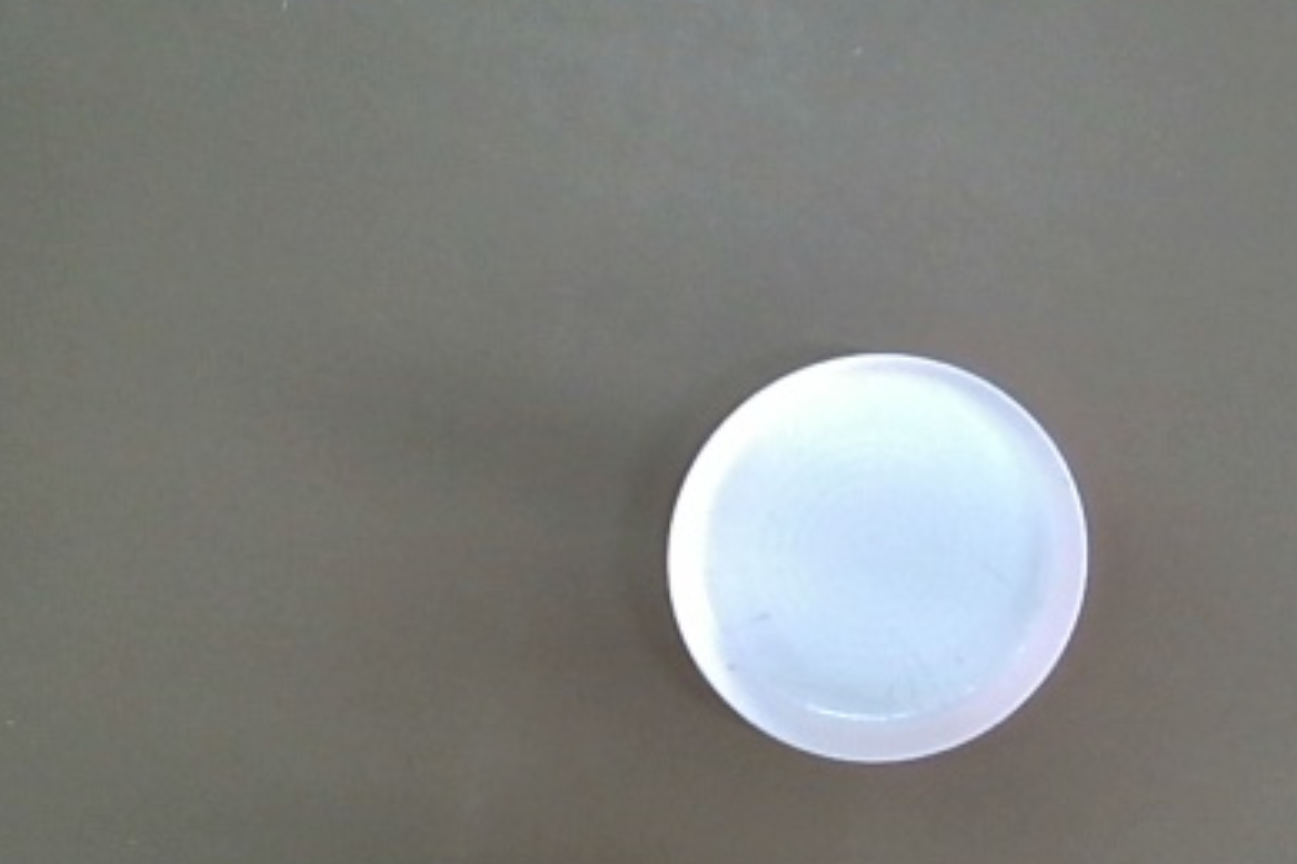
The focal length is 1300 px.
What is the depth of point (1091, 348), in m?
0.573
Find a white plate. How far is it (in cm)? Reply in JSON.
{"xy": [878, 552], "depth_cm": 58.4}
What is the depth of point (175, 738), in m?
0.601
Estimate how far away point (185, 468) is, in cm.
57.7
